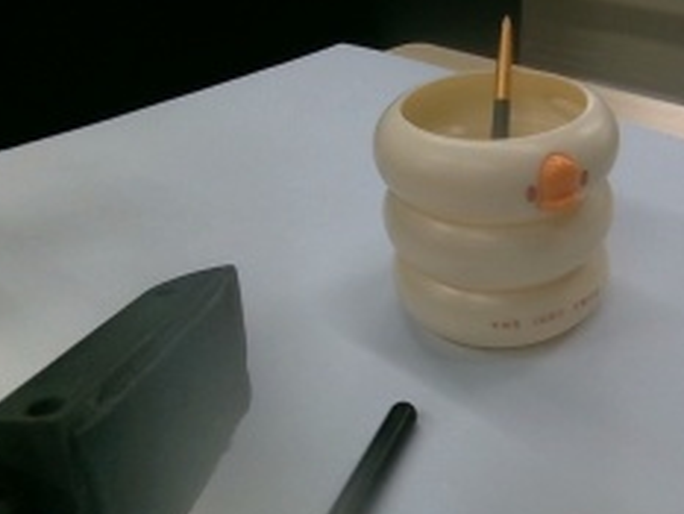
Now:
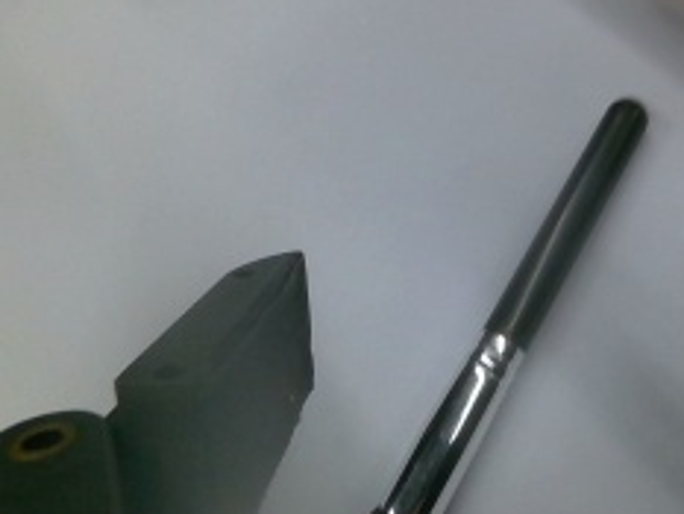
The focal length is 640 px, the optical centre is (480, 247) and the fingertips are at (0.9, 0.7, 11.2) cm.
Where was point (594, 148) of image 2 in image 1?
[378, 433]
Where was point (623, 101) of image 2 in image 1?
[400, 403]
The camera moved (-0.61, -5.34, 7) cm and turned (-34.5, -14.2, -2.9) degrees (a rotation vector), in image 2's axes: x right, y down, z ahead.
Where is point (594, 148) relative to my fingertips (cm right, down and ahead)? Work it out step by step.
In image 1: (378, 433)
Lens distortion: small
Without the rotation = (378, 433) rotated by (34.5, 14.2, 2.9) degrees = (543, 32)
Disparity in y = 32 − 148 = -116 px
Pixels from centre = 32 − 247 = -215 px
Depth = (focal length × move down − pixels from centre × move ahead) / disparity = (640 × (-5.34) − (-215) × 7) / (-116) = (-3417.6 − (-1505)) / (-116) = -1912.6 / (-116) = 16.5 cm
Right of the camera = (x − centre x) × depth / focal length = (594 − 480) × 16.5 / 640 = 2.9 cm
Down from the camera = (y − centre y) × depth / focal length = (148 − 247) × 16.5 / 640 = -2.6 cm
Offset = (right, down, depth) − fingertips = (2.9, -2.6, 16.5) − (0.9, 0.7, 11.2) = (2.0, -3.3, 5.3) cm
Between the fingers? no
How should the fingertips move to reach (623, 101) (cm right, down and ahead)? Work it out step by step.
In image 1: (400, 403)
Lens distortion: small
Without the rotation = (400, 403) rotated by (34.5, 14.2, 2.9) degrees = (567, 2)
Disparity in y = 2 − 101 = -99 px
Pixels from centre = 2 − 247 = -245 px
Depth = (focal length × move down − pixels from centre × move ahead) / disparity = (640 × (-5.34) − (-245) × 7) / (-99) = (-3417.6 − (-1715)) / (-99) = -1702.6 / (-99) = 17.2 cm
Right of the camera = (x − centre x) × depth / focal length = (623 − 480) × 17.2 / 640 = 3.8 cm
Down from the camera = (y − centre y) × depth / focal length = (101 − 247) × 17.2 / 640 = -3.9 cm
Offset = (right, down, depth) − fingertips = (3.8, -3.9, 17.2) − (0.9, 0.7, 11.2) = (2.9, -4.6, 6.0) cm
Between the fingers? no
